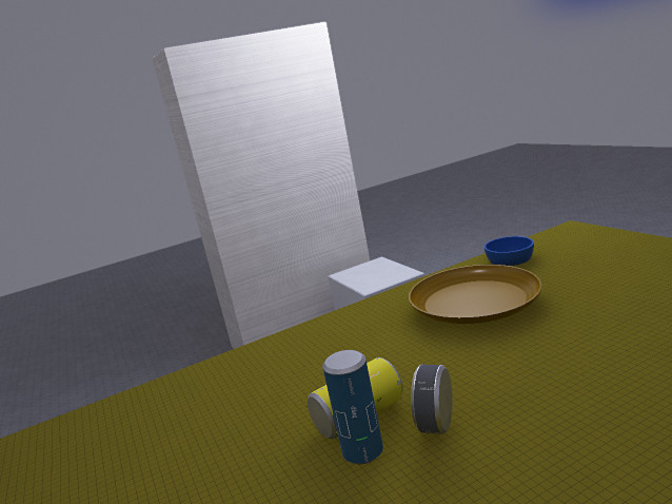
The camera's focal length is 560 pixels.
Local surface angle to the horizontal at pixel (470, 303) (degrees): 0
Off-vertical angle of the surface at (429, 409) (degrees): 16
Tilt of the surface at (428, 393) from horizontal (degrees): 48
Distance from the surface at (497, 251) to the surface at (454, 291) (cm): 22.9
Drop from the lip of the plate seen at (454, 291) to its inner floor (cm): 2.4
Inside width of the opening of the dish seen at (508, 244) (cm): 9.8
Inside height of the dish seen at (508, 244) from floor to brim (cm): 3.0
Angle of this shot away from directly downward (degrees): 73
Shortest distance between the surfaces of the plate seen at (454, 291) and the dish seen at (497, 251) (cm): 6.3
